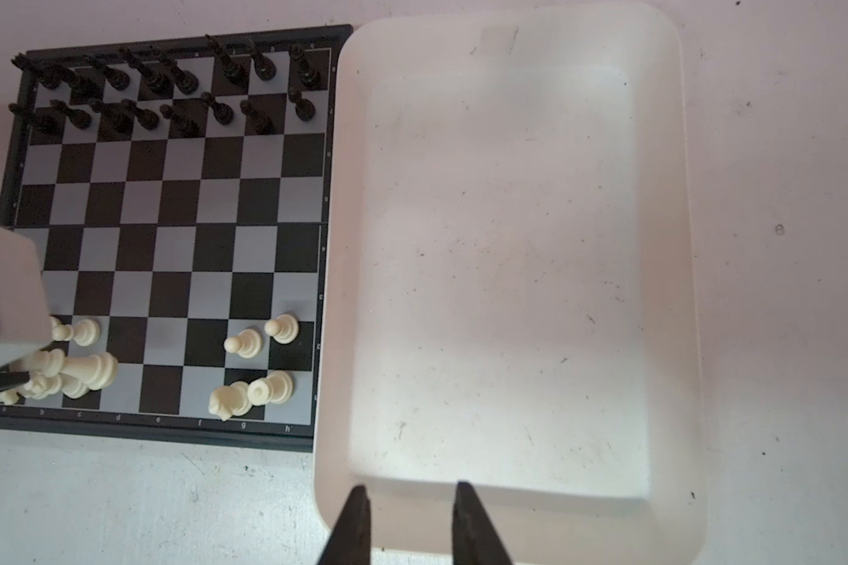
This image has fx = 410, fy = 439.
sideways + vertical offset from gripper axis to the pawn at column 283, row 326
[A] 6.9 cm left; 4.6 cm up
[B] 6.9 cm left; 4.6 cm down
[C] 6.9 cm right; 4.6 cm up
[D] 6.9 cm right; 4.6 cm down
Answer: [B]
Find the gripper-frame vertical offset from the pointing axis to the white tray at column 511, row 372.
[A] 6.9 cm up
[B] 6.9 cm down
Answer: [B]
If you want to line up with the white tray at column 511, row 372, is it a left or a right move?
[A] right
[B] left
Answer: [A]
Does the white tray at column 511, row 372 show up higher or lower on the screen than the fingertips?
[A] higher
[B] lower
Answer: [A]
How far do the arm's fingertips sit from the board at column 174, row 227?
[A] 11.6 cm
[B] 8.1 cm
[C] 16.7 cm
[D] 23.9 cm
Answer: [D]
